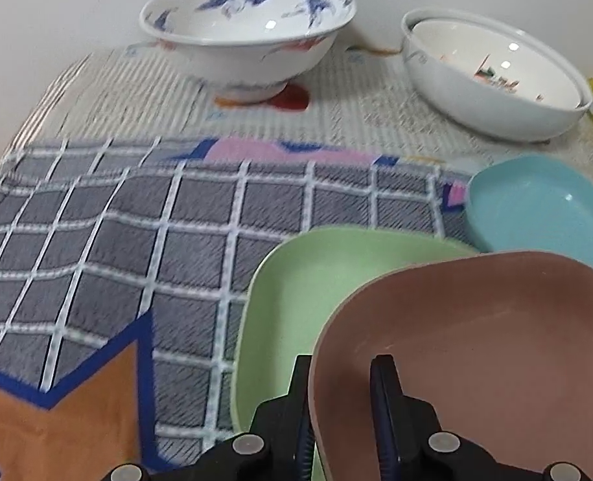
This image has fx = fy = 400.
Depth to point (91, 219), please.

9.1 inches.

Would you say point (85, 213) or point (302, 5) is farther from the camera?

Point (302, 5).

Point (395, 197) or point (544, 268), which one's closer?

Point (544, 268).

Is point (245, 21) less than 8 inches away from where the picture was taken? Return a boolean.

False

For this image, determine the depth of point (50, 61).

16.0 inches.

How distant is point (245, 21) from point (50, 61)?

10.6 inches.

